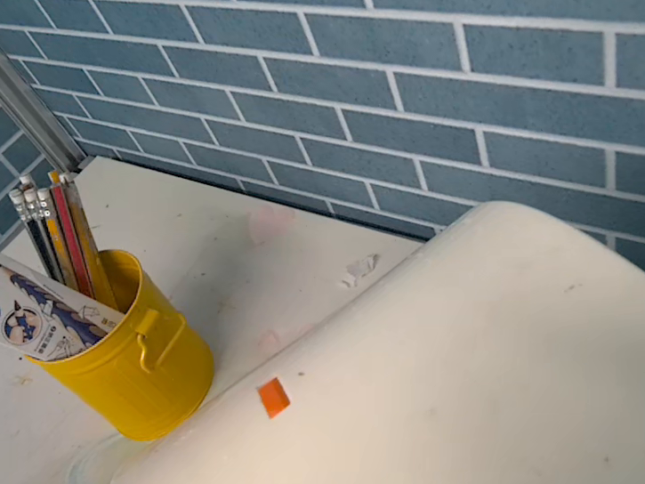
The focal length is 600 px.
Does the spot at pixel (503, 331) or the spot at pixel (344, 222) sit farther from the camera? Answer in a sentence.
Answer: Measured from the camera, the farther of the spot at pixel (503, 331) and the spot at pixel (344, 222) is the spot at pixel (344, 222).
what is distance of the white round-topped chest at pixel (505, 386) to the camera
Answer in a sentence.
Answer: The range from the camera to the white round-topped chest at pixel (505, 386) is 16.4 centimetres.
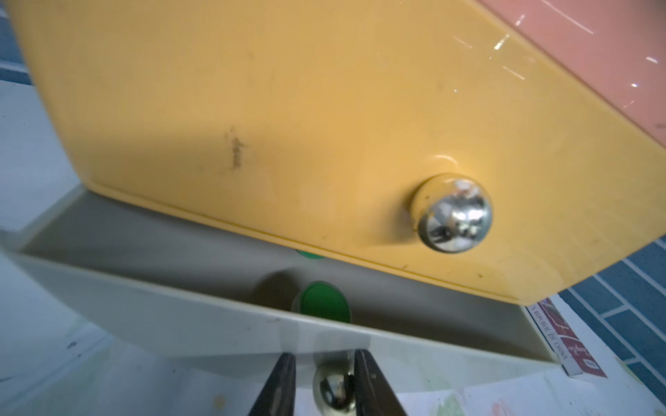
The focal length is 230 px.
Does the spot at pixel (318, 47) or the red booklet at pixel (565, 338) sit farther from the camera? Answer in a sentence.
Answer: Measured from the camera, the farther of the spot at pixel (318, 47) and the red booklet at pixel (565, 338) is the red booklet at pixel (565, 338).
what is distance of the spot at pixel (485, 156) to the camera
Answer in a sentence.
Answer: The range from the camera to the spot at pixel (485, 156) is 6.5 centimetres.
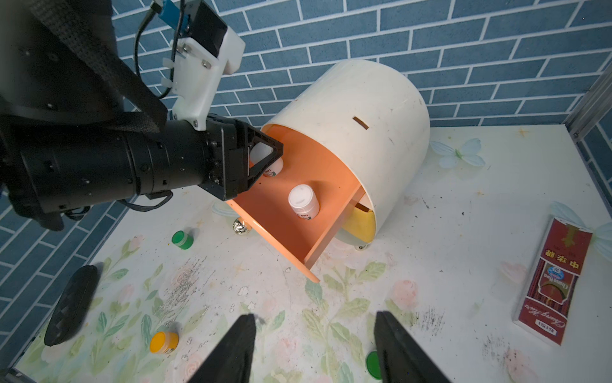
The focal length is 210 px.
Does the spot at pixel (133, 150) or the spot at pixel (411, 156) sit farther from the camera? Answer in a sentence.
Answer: Measured from the camera, the farther of the spot at pixel (133, 150) and the spot at pixel (411, 156) is the spot at pixel (411, 156).
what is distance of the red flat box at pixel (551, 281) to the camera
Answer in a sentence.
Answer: The range from the camera to the red flat box at pixel (551, 281) is 33.1 centimetres.
